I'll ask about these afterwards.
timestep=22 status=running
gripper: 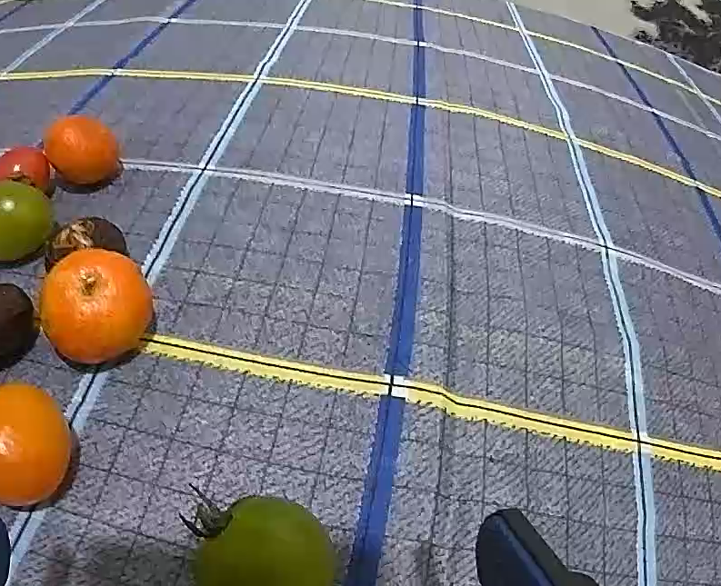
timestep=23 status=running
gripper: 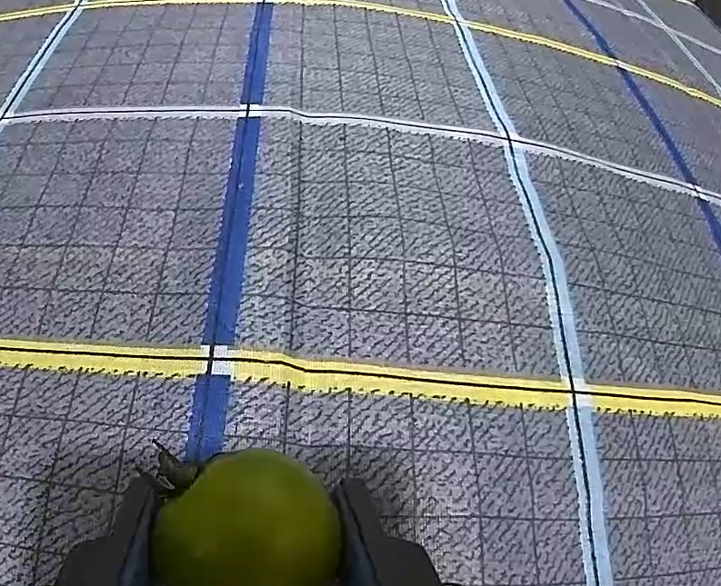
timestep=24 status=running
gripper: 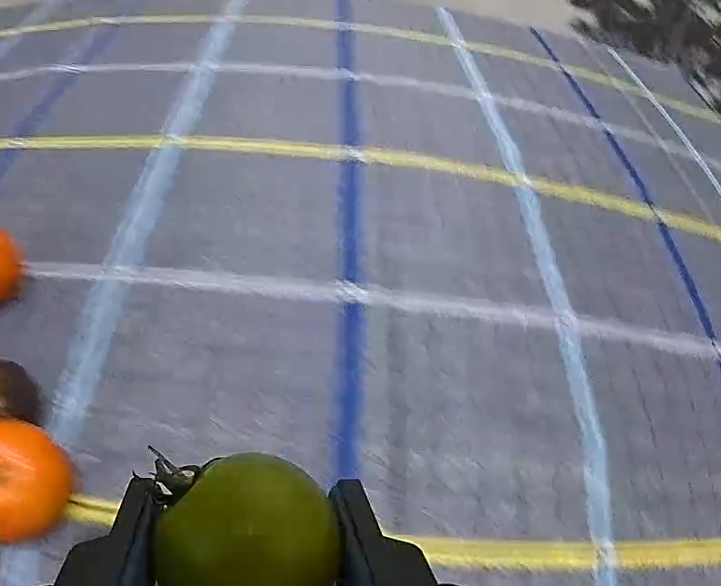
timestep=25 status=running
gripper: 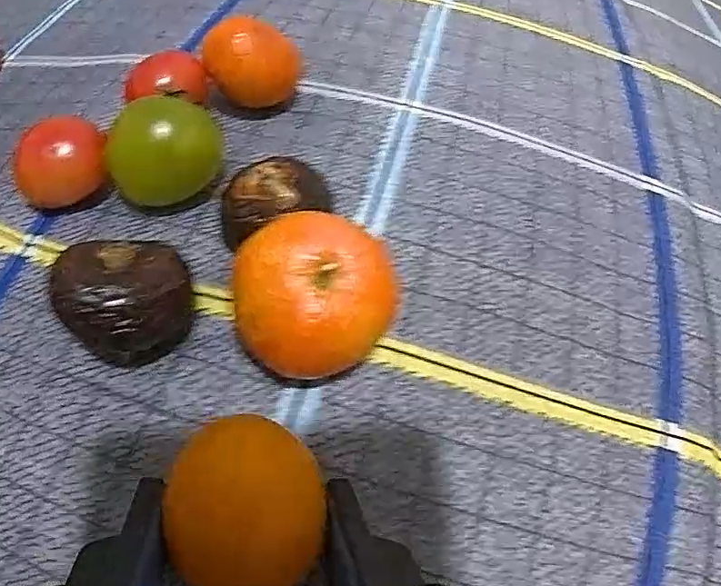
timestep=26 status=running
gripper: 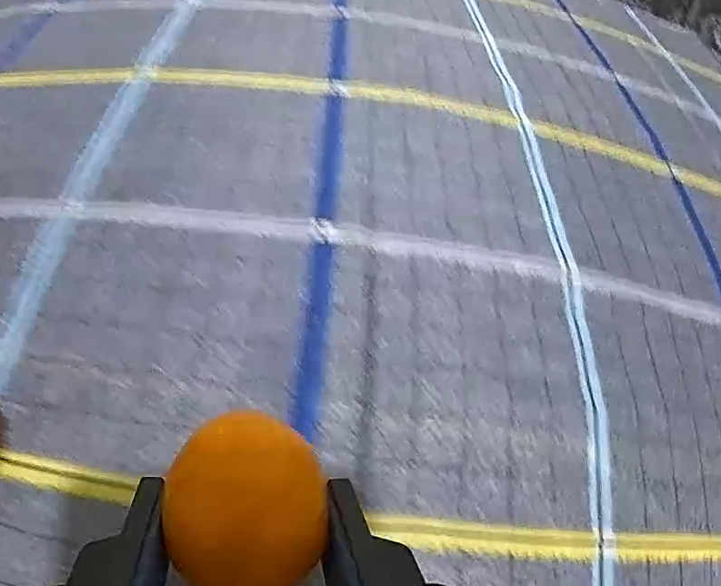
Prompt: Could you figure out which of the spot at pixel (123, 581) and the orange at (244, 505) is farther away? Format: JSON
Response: {"value": "orange at (244, 505)"}

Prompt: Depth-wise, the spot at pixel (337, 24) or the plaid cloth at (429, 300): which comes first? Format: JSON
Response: {"value": "plaid cloth at (429, 300)"}

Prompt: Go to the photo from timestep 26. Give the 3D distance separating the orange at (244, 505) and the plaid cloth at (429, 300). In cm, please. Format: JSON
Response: {"value_cm": 12.4}

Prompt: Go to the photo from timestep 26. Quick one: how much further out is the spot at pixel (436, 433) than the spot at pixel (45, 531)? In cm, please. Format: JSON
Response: {"value_cm": 4.1}

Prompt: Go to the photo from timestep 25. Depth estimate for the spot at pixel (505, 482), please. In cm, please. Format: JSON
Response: {"value_cm": 13.2}

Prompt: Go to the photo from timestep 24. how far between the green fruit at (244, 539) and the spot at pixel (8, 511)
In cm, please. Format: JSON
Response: {"value_cm": 9.6}

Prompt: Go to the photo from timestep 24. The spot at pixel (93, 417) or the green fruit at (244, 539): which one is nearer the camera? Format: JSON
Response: {"value": "green fruit at (244, 539)"}

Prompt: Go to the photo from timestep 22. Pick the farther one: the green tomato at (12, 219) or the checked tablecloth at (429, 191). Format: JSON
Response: {"value": "checked tablecloth"}

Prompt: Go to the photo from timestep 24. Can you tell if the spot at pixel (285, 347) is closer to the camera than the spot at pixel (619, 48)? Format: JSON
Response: {"value": true}

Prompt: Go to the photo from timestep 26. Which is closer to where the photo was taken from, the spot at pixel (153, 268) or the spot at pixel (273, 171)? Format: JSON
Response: {"value": "spot at pixel (153, 268)"}

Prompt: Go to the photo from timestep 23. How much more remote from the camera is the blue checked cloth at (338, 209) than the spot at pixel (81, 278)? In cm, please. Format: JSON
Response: {"value_cm": 3.0}

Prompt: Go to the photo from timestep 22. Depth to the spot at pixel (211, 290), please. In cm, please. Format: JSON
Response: {"value_cm": 21.6}

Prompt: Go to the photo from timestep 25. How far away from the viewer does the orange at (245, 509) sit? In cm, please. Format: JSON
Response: {"value_cm": 9.2}

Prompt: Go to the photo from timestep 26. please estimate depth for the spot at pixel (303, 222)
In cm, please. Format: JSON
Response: {"value_cm": 21.6}

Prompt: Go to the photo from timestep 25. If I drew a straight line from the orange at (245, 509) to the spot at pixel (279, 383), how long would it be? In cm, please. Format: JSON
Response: {"value_cm": 5.2}

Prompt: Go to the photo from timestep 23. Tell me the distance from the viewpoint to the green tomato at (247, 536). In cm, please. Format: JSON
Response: {"value_cm": 8.8}

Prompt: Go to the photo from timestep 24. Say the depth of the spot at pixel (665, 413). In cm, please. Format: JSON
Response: {"value_cm": 22.8}

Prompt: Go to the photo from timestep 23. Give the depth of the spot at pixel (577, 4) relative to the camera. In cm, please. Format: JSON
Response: {"value_cm": 34.9}

